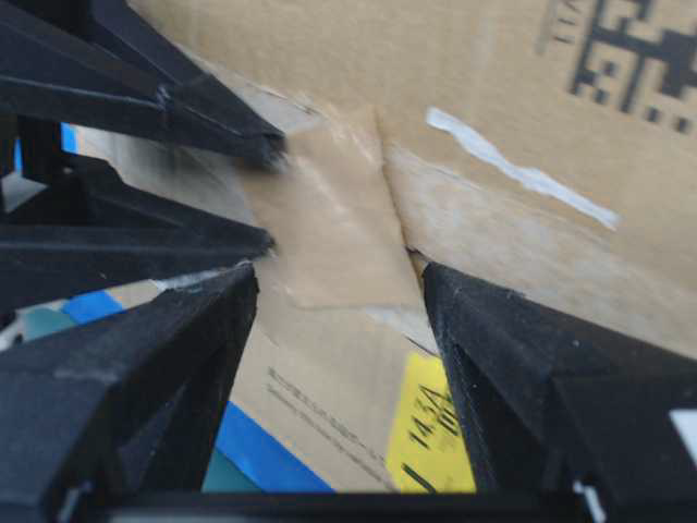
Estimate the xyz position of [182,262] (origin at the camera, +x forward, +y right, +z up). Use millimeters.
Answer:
(161, -36, -1)

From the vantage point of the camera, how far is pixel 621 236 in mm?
114

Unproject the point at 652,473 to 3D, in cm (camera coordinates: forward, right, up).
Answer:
(6.3, 2.9, -2.0)

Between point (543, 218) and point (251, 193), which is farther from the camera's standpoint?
point (251, 193)

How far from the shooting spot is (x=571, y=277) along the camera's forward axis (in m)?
0.123

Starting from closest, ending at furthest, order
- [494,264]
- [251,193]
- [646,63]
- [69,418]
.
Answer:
[69,418], [646,63], [494,264], [251,193]

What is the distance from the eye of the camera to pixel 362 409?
0.176 m

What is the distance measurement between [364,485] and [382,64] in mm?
113

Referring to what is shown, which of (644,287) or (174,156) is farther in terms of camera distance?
(174,156)

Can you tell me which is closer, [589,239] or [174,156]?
[589,239]

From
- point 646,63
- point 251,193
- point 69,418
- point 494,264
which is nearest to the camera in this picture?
point 69,418

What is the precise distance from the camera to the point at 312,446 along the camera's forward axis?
0.648 feet

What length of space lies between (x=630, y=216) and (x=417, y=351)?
0.060 m

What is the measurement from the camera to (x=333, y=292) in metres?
0.166

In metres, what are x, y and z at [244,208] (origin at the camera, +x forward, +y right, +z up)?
(0.177, -0.023, 0.012)

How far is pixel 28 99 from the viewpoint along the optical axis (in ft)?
0.445

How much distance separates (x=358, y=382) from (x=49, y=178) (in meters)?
0.099

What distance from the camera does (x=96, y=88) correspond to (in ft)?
0.450

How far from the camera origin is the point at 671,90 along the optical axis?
0.100m

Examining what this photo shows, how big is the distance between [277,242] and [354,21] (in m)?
0.060

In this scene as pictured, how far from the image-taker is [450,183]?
13.1cm

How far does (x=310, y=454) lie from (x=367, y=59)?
117 mm

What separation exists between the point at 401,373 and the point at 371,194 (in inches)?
1.72
